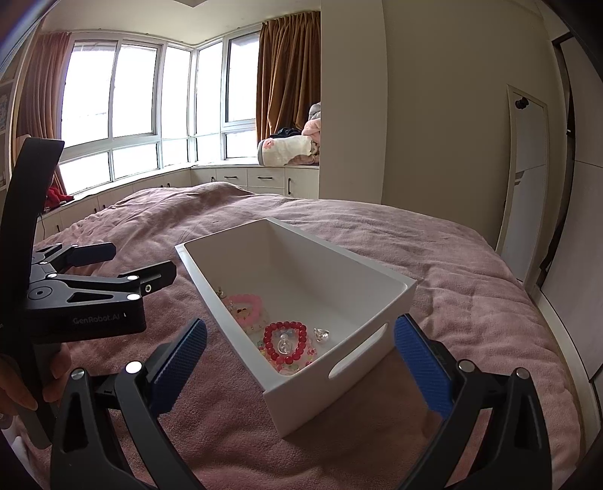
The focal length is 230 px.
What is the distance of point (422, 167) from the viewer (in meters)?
1.135

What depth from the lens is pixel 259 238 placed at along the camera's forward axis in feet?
1.364

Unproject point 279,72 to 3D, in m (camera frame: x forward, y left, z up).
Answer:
(1.734, 0.217, 1.706)

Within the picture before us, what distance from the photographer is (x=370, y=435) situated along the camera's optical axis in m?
0.157

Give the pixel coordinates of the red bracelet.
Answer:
[285,341]

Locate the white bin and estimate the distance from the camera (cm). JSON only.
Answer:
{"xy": [298, 302], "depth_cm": 35.1}

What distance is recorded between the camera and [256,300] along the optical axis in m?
0.350

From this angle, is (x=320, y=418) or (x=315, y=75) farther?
(x=315, y=75)

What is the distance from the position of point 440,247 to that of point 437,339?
0.324m

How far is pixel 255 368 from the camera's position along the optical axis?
137 millimetres

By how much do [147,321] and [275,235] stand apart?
26.0 centimetres

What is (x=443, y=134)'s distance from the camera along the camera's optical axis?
3.322ft

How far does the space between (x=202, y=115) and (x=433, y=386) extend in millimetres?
3280

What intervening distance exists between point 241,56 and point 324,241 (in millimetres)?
2889

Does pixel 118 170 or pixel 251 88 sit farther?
pixel 251 88

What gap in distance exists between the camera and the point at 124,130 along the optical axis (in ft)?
5.520

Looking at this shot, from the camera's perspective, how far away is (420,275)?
402 mm

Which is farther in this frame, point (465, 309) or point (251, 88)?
point (251, 88)

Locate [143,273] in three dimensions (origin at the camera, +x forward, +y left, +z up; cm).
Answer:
(13.0, 10.8, -1.5)
